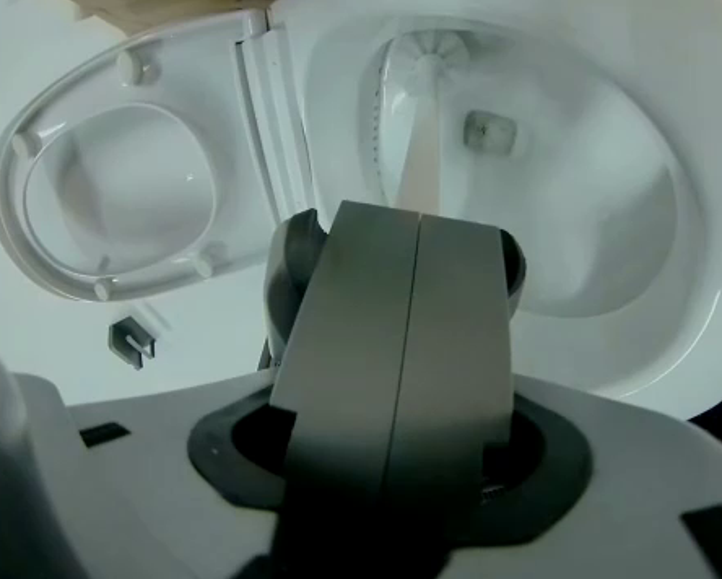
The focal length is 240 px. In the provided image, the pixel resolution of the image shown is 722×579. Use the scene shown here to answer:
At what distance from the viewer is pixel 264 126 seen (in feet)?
0.95

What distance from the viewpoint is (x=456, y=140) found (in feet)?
1.11

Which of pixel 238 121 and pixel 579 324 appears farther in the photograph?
pixel 238 121

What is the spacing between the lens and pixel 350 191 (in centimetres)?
35.3

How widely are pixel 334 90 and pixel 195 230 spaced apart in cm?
29.8

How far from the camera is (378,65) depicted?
0.23 m

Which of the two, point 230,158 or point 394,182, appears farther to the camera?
point 394,182

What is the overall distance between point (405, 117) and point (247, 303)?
0.97m

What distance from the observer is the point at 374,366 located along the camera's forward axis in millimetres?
74

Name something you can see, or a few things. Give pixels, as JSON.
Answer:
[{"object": "brush handle", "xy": [418, 165]}]

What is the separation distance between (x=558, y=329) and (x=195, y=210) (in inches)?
19.33

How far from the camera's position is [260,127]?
0.30 m

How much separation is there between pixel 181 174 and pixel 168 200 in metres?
0.05

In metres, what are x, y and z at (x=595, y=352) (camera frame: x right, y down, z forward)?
(0.158, 0.051, 0.127)

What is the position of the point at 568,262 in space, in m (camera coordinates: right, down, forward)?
(0.229, -0.022, 0.218)

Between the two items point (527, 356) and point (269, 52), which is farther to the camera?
point (269, 52)

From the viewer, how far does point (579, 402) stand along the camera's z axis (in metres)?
0.06

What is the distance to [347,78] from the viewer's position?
22.7cm
